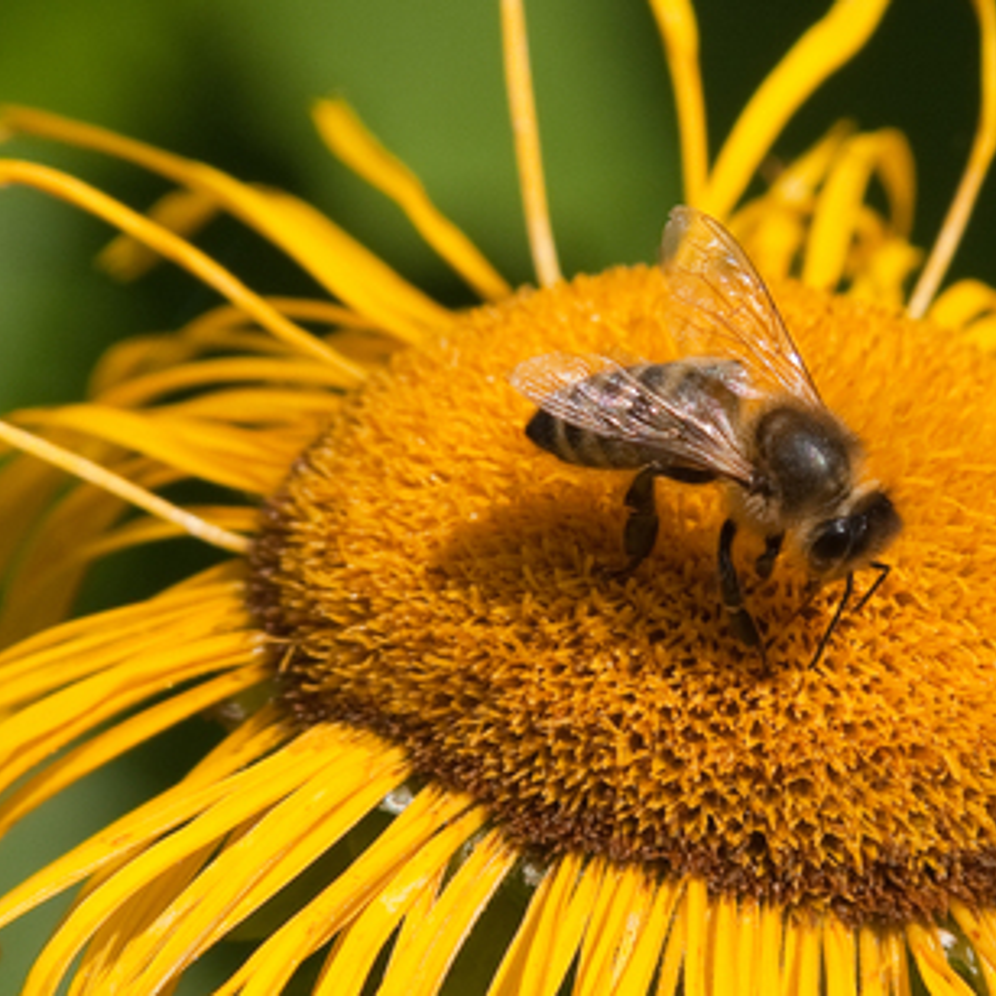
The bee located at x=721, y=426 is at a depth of 94 mm.
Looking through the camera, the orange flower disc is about 92 mm away.
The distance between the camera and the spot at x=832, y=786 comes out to 91 mm.
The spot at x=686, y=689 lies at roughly 92 mm from the camera.
